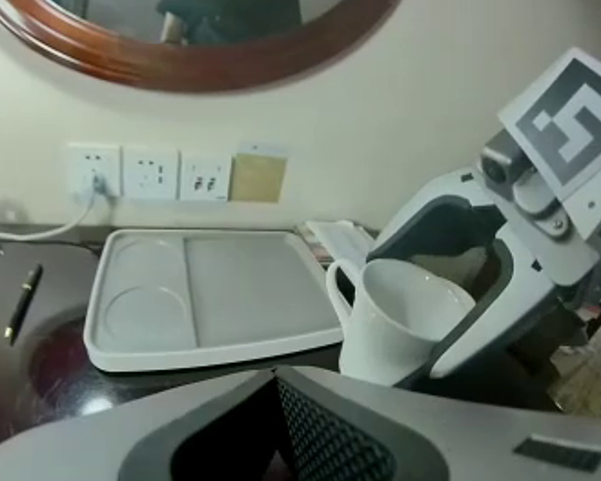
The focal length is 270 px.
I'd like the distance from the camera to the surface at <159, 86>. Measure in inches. 13
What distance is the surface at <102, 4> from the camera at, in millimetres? 250
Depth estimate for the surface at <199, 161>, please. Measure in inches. 17
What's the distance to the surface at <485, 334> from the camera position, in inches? 5
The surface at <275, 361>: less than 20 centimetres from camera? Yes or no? no
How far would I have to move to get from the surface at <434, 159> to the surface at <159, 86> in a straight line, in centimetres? 65
